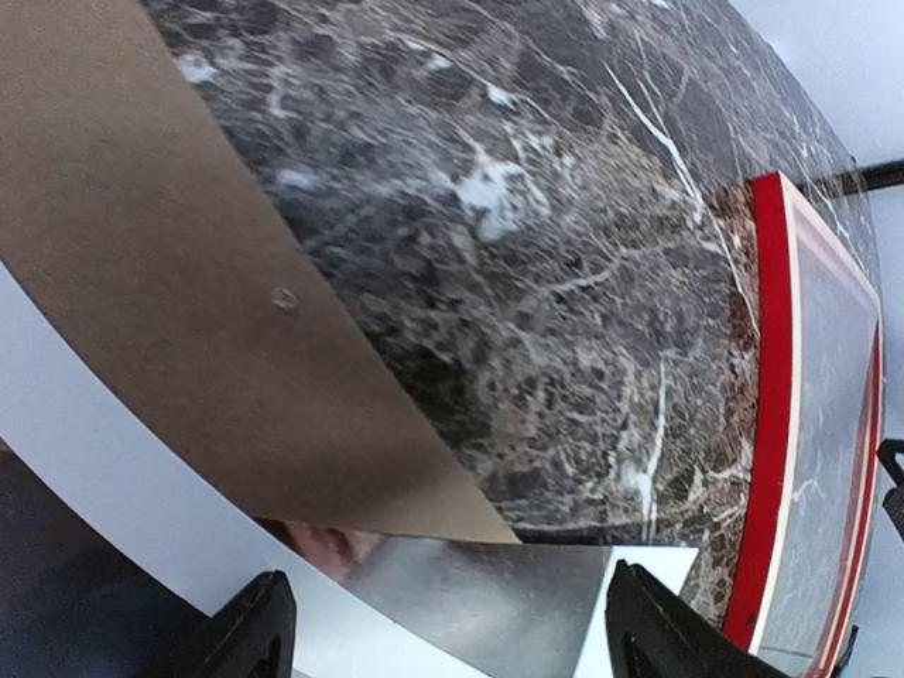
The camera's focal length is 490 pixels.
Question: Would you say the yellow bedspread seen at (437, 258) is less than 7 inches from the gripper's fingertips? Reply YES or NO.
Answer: I don't see a yellow bedspread.

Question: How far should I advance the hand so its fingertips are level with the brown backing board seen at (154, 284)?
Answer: Approximately 0.9 inches.

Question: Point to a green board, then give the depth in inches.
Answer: No green board in view, so I can't say.

